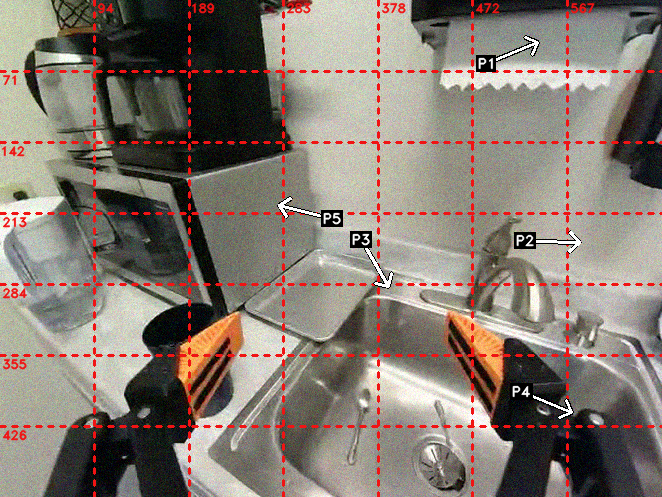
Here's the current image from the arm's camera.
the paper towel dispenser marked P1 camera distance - 31.0 cm
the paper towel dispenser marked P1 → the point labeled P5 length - 52.3 cm
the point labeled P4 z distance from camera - 48.0 cm
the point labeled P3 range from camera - 68.5 cm
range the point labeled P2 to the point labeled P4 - 35.4 cm
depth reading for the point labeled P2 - 52.4 cm
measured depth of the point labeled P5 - 63.3 cm
